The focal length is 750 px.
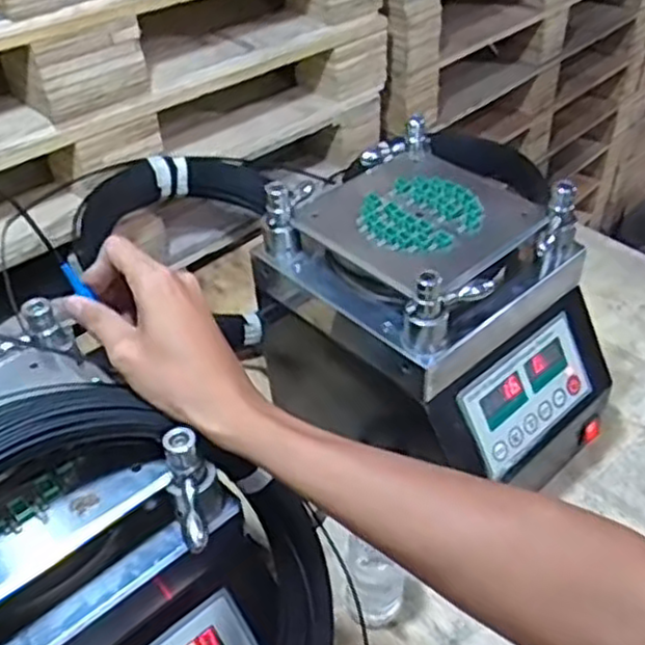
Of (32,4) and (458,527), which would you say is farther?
(32,4)

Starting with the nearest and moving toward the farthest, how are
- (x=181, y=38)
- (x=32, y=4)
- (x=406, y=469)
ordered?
(x=406, y=469) < (x=32, y=4) < (x=181, y=38)

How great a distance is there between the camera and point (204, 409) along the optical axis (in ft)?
1.47

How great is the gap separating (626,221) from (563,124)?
69.7 cm

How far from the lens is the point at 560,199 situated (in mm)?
640

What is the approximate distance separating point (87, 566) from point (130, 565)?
0.03 m

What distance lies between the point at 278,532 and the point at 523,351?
0.29m

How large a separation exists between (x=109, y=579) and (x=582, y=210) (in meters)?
2.07

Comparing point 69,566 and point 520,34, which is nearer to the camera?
point 69,566

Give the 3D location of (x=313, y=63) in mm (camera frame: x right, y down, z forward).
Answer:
(-12, -419, 1250)

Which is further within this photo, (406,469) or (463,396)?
(463,396)

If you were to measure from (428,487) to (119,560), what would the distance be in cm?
20.1

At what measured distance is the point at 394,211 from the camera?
654 mm

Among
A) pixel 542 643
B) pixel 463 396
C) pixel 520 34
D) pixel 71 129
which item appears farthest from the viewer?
pixel 520 34

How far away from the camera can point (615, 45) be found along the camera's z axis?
189.7 centimetres

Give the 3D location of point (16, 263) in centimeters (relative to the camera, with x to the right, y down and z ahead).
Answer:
(-38.3, -7.2, 98.1)

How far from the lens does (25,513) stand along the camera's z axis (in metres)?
0.44

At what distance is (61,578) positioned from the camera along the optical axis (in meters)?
0.47

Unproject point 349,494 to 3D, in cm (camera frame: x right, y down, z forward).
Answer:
(1.6, 9.7, 41.5)

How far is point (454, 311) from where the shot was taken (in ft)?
1.92

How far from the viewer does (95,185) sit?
1.02m

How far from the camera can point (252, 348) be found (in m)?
0.87

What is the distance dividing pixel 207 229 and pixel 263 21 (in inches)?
13.17
